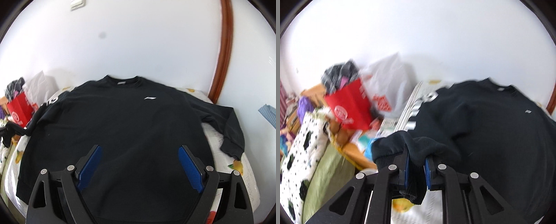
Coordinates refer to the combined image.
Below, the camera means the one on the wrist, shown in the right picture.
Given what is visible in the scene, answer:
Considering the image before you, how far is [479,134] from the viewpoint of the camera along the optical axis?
0.805 ft

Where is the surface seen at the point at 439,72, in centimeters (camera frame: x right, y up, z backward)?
(11.0, 22.5, -46.3)

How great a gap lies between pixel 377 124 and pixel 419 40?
0.466m

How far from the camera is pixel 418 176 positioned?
95 mm

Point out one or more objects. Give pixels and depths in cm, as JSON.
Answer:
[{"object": "white plastic bag", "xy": [390, 86], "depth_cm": 44.5}, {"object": "red paper bag", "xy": [349, 108], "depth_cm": 44.1}]

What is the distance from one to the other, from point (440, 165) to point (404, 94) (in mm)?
450

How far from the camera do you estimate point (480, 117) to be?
27.3cm

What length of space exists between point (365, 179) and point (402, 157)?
0.126 ft

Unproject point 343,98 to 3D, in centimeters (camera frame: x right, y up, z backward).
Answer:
(-33.6, 9.8, -39.9)

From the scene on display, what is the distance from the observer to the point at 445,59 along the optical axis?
410 millimetres

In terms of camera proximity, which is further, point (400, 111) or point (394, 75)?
point (400, 111)

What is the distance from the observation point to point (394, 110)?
0.512 meters

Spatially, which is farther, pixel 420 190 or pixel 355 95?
pixel 355 95

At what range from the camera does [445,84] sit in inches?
17.97

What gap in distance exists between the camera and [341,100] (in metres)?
0.402

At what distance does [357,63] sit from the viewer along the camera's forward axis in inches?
20.05

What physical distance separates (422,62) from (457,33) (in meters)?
0.219

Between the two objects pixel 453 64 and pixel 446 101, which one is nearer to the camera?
pixel 446 101
